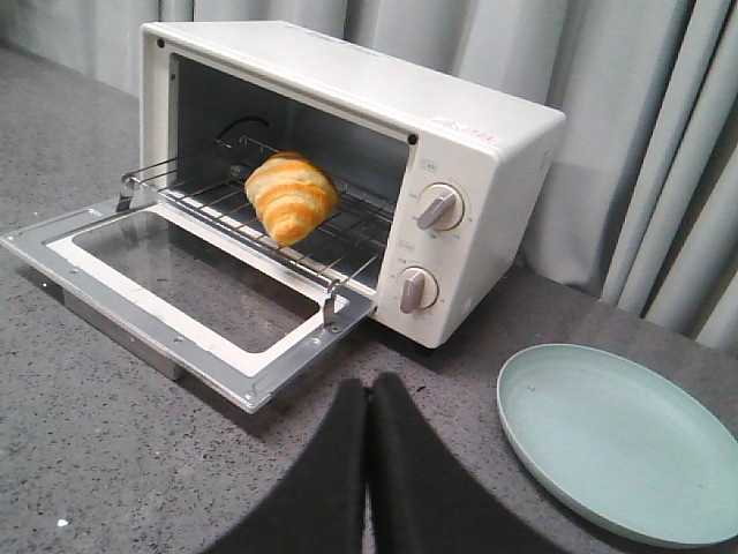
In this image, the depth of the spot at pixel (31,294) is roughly 48.0 cm.
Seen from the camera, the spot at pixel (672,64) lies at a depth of 57.5 cm.
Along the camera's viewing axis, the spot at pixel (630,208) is 62.4 cm out.
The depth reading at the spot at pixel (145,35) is 52.0 cm.
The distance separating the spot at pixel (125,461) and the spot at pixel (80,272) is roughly 17.4 cm.
